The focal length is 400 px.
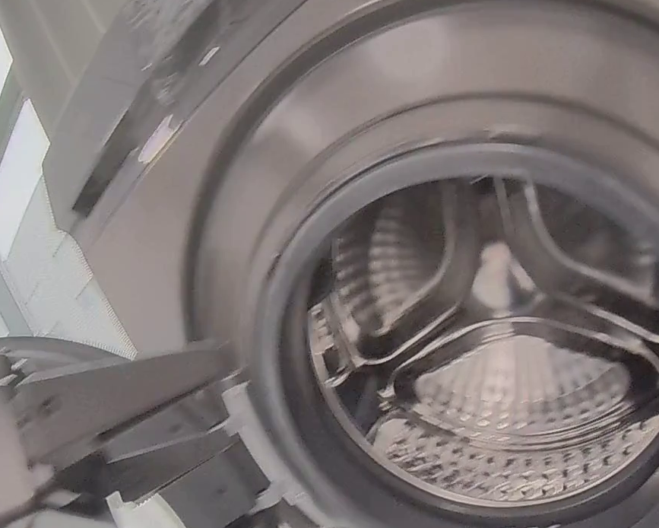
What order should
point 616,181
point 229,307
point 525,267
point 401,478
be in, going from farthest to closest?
point 525,267 > point 401,478 > point 229,307 > point 616,181

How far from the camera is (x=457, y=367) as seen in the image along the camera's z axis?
537 mm

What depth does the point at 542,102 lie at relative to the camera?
180 millimetres

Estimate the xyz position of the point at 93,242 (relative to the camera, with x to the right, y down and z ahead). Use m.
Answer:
(-0.225, -0.031, 0.349)

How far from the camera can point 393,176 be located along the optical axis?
21.4 cm

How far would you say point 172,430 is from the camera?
0.280 m

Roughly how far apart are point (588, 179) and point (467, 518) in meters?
0.301

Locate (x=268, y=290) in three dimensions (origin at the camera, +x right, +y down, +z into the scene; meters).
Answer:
(-0.041, 0.017, 0.271)

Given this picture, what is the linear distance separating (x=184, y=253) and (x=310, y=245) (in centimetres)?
11.0

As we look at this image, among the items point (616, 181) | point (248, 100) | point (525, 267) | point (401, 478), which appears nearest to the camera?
point (616, 181)

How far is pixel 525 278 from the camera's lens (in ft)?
1.513

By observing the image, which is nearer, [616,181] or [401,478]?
[616,181]

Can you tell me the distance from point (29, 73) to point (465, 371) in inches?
57.38

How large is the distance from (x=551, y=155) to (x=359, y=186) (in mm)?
98

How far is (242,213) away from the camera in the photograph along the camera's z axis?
274 mm

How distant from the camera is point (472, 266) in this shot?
48.9 cm

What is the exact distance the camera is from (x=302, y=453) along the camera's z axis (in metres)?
0.302

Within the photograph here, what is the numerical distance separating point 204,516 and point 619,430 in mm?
491

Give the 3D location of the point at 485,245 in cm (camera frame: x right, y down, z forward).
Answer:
(18.7, -2.8, 47.3)

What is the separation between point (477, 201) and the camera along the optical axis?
46.7cm

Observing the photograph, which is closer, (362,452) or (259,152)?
(259,152)

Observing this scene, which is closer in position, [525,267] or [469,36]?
[469,36]

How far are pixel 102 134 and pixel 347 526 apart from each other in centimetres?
39.7
